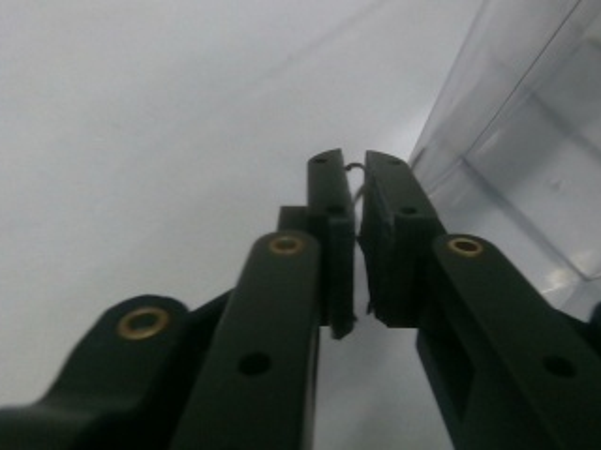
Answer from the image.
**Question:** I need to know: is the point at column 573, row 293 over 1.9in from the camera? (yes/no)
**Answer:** yes

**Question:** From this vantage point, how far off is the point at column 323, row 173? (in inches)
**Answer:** 4.0in

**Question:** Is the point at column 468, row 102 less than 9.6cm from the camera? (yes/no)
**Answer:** no

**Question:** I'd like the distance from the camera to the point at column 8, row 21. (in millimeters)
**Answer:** 160mm

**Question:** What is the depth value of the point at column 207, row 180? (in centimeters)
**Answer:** 13.7cm

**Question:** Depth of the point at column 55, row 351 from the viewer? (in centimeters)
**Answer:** 12.0cm

